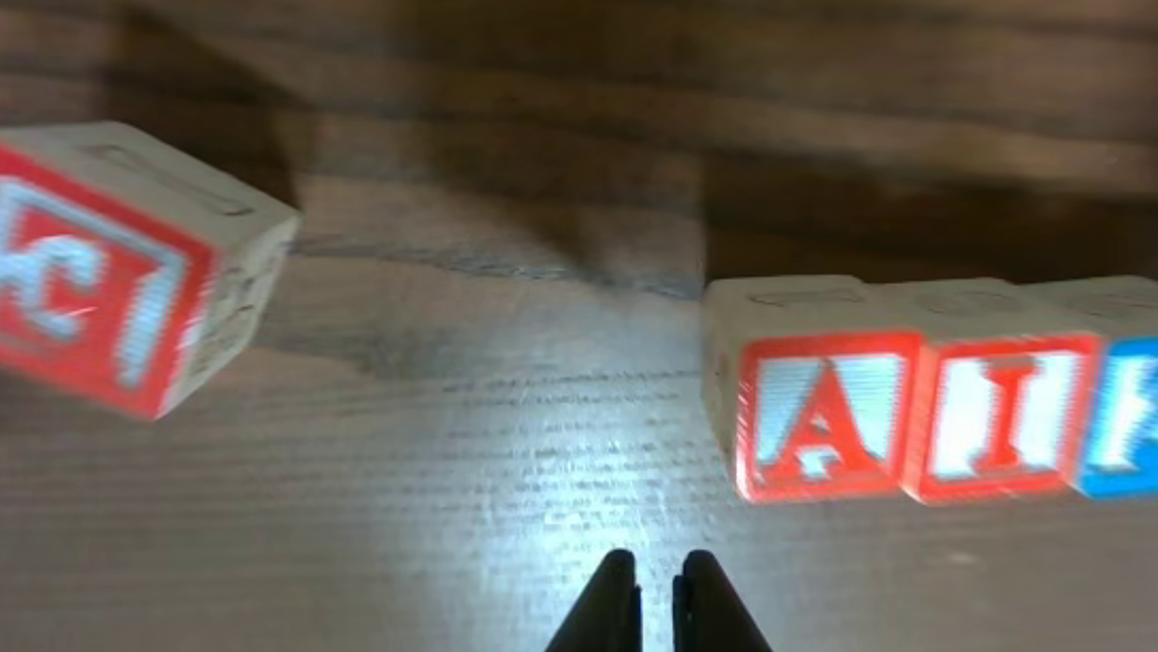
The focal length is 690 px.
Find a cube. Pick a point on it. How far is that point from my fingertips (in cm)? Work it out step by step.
Where the fingertips would meet: pixel (645, 590), depth: about 9.5 cm
Cube: pixel (124, 241), depth: about 8.8 cm
Forward = object depth - fingertip depth = 8.8 - 9.5 = -0.7 cm
Right of the fingertips: about -6.7 cm
Down from the fingertips: about -4.7 cm
Straight-line distance = sqrt(forward^2 + right^2 + down^2) = sqrt((-0.7)^2 + (-6.7)^2 + (-4.7)^2) = 8.2 cm
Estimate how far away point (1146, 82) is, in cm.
12.6
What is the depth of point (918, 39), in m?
0.119
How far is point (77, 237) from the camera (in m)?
0.087
